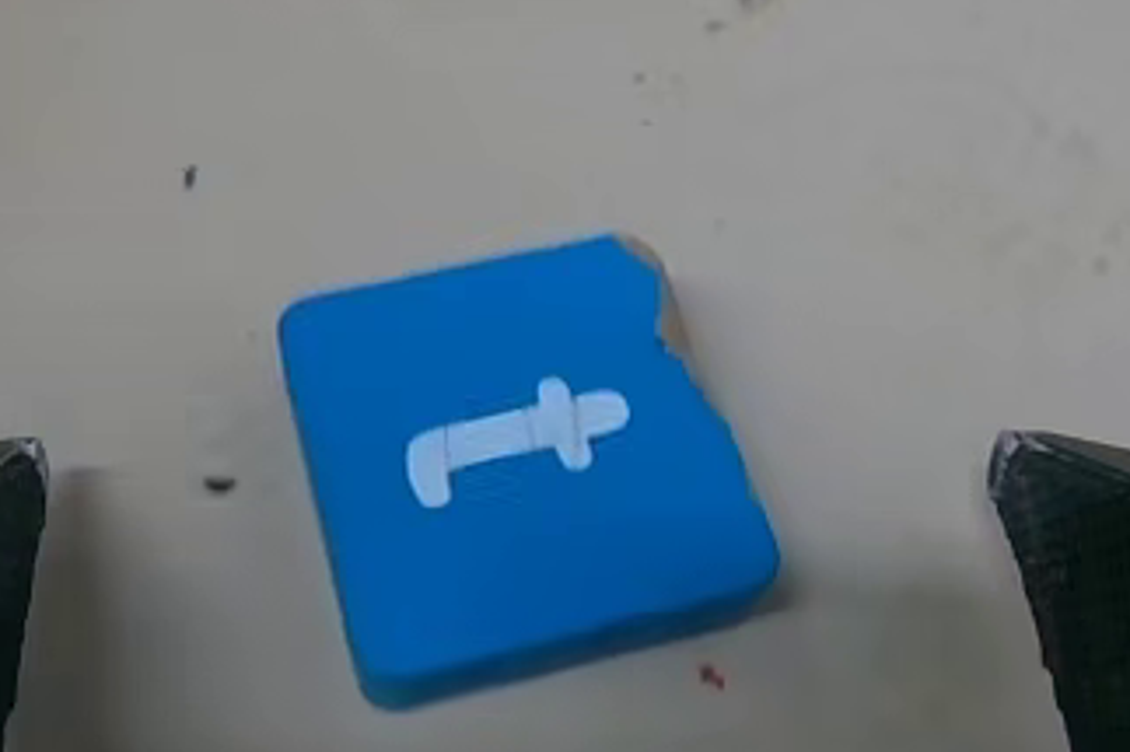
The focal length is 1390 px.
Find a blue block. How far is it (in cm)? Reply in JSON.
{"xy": [537, 505], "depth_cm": 9.7}
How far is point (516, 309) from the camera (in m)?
0.104
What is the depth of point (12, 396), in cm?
10.8
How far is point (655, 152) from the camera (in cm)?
12.1
